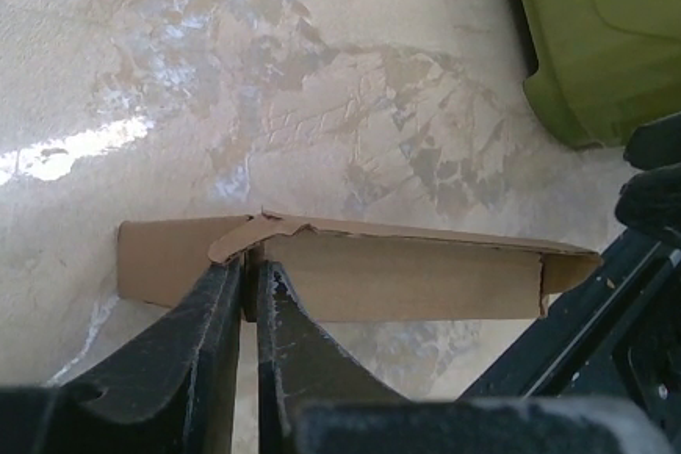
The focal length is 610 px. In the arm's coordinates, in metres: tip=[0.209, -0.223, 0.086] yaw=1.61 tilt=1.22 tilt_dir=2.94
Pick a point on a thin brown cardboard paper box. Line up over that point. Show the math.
Thin brown cardboard paper box: pixel (354, 270)
Spot straight below the gripper: (160, 292)
Error right in the picture ≈ 0.038 m
Error up in the picture ≈ 0.006 m
Picture right, in the arm's axes = (cos(yaw), sin(yaw)) = (cos(1.61), sin(1.61)) = (-0.039, 0.999)
Picture up, in the arm's axes = (-sin(yaw), cos(yaw)) = (-0.999, -0.039)
Move = error right × picture right + error up × picture up = 0.038 × (-0.039, 0.999) + 0.006 × (-0.999, -0.039) = (-0.007, 0.038) m
Goal = tip + move = (0.209, -0.223) + (-0.007, 0.038) = (0.202, -0.185) m
Length of the move = √((-0.007)² + 0.038²) = 0.039 m
Already lined up (within 0.02 m)? 0.039 ≥ 0.02, so no
